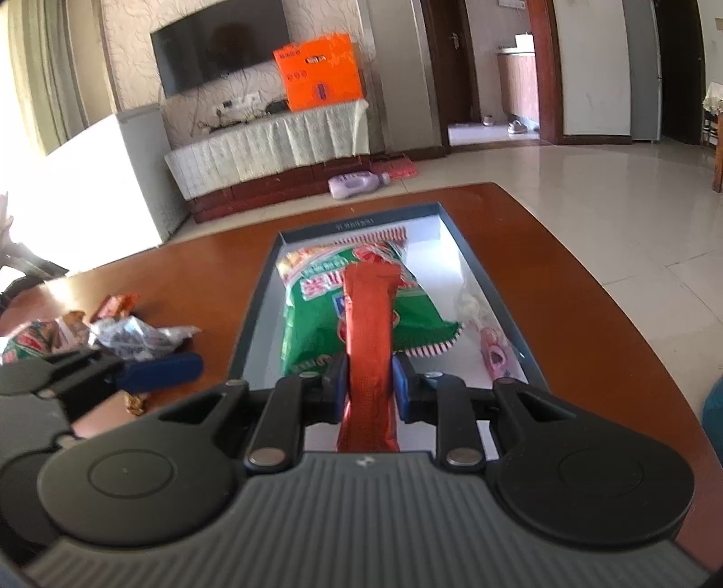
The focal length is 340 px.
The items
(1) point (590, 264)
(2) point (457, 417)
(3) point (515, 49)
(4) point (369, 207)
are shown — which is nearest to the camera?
(2) point (457, 417)

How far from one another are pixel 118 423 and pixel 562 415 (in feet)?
1.006

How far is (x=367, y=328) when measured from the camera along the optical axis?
13.3 centimetres

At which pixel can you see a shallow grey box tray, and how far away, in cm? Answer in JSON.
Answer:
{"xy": [252, 317], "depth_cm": 23.9}

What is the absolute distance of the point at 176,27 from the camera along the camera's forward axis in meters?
1.455

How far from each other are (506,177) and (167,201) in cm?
208.4

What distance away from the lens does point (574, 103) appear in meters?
1.962

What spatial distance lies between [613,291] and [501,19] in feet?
10.720

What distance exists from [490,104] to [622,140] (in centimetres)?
149.7

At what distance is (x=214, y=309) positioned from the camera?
31.8cm

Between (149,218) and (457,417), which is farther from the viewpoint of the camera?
(149,218)

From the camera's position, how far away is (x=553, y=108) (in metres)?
2.008

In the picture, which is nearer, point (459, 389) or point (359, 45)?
point (459, 389)

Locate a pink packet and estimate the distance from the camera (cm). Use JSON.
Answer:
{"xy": [494, 356], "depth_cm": 19.0}

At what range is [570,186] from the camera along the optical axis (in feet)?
4.976

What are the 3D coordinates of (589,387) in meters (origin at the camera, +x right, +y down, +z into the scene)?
(0.146, 0.072, 0.176)

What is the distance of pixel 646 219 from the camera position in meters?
1.135

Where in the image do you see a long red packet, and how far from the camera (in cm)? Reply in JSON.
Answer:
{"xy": [368, 324], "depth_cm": 13.3}

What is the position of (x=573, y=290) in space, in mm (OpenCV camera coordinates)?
(177, 10, 250)

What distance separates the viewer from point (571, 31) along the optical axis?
1610mm
